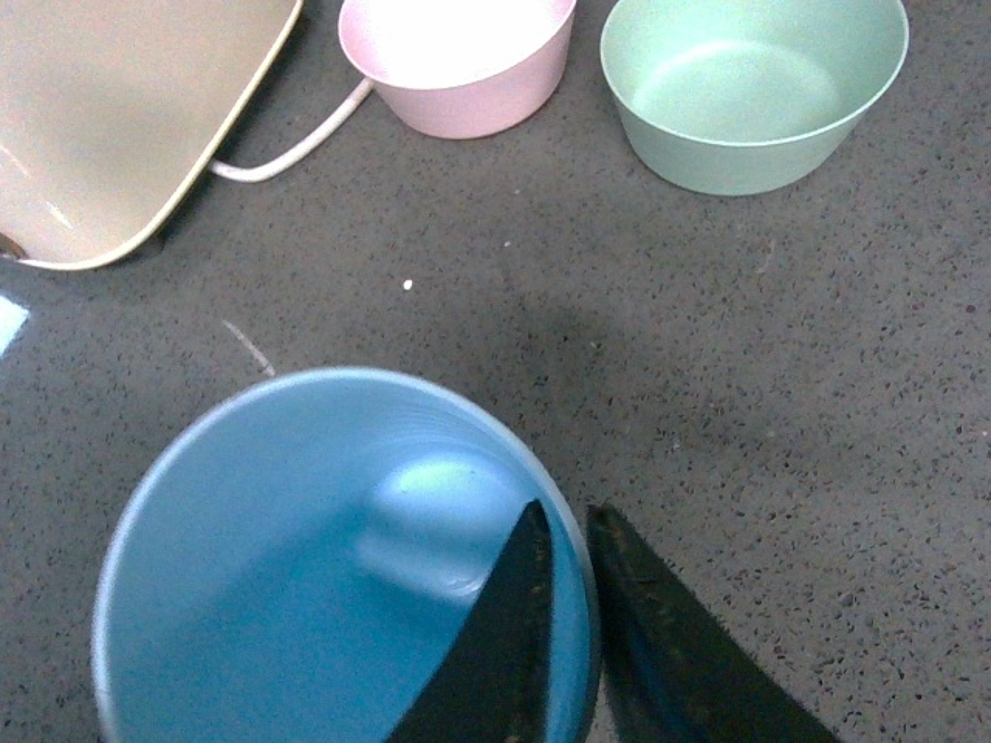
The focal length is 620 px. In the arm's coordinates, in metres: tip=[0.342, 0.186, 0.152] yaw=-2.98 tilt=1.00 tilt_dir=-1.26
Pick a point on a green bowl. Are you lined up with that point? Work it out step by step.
Green bowl: pixel (737, 93)
Going straight down, the gripper lands at: (544, 517)
Gap right in the image ~ 0.079 m
Gap up in the image ~ 0.223 m
Image right, in the arm's axes = (cos(yaw), sin(yaw)) = (cos(-2.98), sin(-2.98)) = (-0.987, -0.161)
Image up, in the arm's axes = (-sin(yaw), cos(yaw)) = (0.161, -0.987)
Move = gap right * image right + gap up * image up = 0.079 * (-0.987, -0.161) + 0.223 * (0.161, -0.987) = (-0.042, -0.233) m
New position = tip + move = (0.342, 0.186) + (-0.042, -0.233) = (0.300, -0.047) m
Distance to move = sqrt((-0.042)**2 + (-0.233)**2) = 0.237 m
Lined up (within 0.02 m)? 0.237 >= 0.02, so no
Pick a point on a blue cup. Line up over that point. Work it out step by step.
Blue cup: pixel (301, 558)
Going straight down, the gripper lands at: (544, 517)
Gap right in the image ~ -0.060 m
Gap up in the image ~ 0.000 m
Image right, in the arm's axes = (cos(yaw), sin(yaw)) = (cos(-2.98), sin(-2.98)) = (-0.987, -0.161)
Image up, in the arm's axes = (-sin(yaw), cos(yaw)) = (0.161, -0.987)
Move = gap right * image right + gap up * image up = -0.060 * (-0.987, -0.161) + 0.000 * (0.161, -0.987) = (0.059, 0.010) m
New position = tip + move = (0.342, 0.186) + (0.059, 0.010) = (0.401, 0.196) m
Distance to move = sqrt(0.059**2 + 0.010**2) = 0.060 m
Lined up before moving (within 0.02 m)? 0.060 >= 0.02, so no
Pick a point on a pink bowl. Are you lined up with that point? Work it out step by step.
Pink bowl: pixel (486, 78)
Going straight down, the gripper lands at: (544, 517)
Gap right in the image ~ -0.031 m
Gap up in the image ~ 0.205 m
Image right, in the arm's axes = (cos(yaw), sin(yaw)) = (cos(-2.98), sin(-2.98)) = (-0.987, -0.161)
Image up, in the arm's axes = (-sin(yaw), cos(yaw)) = (0.161, -0.987)
Move = gap right * image right + gap up * image up = -0.031 * (-0.987, -0.161) + 0.205 * (0.161, -0.987) = (0.064, -0.197) m
New position = tip + move = (0.342, 0.186) + (0.064, -0.197) = (0.406, -0.011) m
Distance to move = sqrt(0.064**2 + (-0.197)**2) = 0.207 m
Lined up (within 0.02 m)? 0.207 >= 0.02, so no
